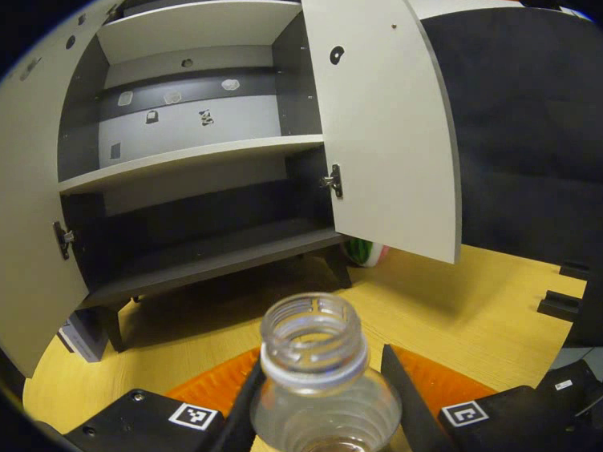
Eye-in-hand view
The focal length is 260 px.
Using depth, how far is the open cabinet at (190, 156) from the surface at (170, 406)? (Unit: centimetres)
Close to 34.9 cm.

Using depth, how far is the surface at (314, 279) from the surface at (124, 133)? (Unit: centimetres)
Close to 62.4 cm.

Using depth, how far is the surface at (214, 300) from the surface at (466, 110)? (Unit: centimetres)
Close to 109.2 cm.

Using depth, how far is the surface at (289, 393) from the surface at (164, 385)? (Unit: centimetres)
Close to 30.2 cm.

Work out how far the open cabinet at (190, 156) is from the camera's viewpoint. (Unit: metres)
I'd estimate 0.335 m.

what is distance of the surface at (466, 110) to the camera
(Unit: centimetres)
Looks like 74.7 cm.

